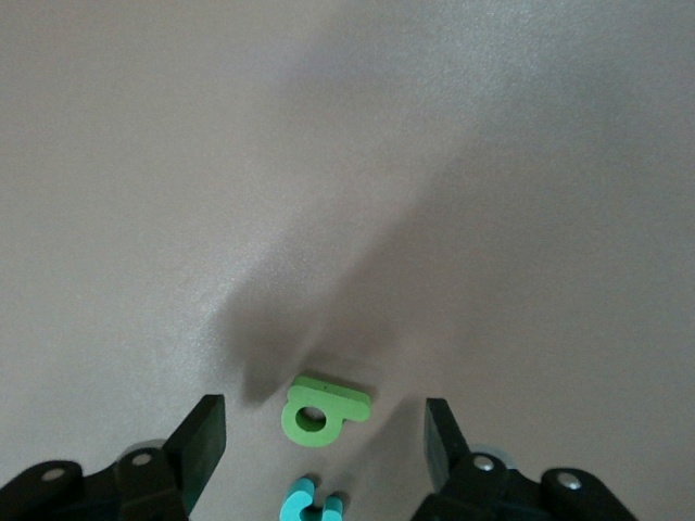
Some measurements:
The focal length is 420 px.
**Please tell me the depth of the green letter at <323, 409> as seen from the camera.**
around 0.163 m

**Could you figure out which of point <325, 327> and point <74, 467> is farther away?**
point <325, 327>

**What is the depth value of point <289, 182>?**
around 0.158 m

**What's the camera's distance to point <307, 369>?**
around 0.169 m

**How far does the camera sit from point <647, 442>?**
around 0.168 m

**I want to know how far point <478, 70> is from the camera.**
around 0.150 m

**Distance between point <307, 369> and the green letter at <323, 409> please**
around 0.017 m

